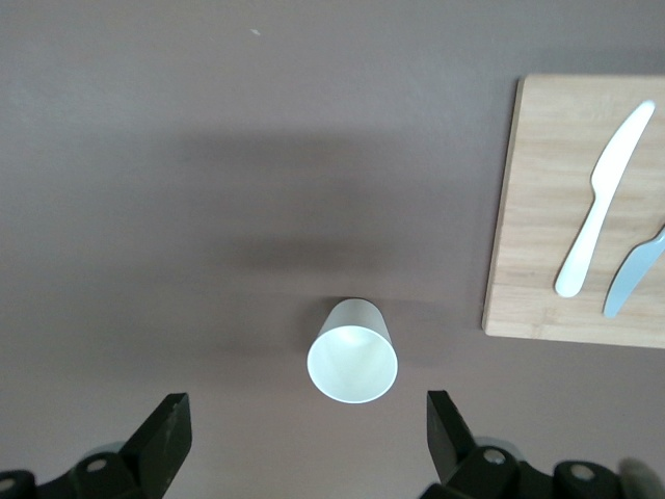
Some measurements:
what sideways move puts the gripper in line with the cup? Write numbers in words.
Four centimetres to the right.
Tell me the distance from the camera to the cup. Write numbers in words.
Forty-two centimetres.
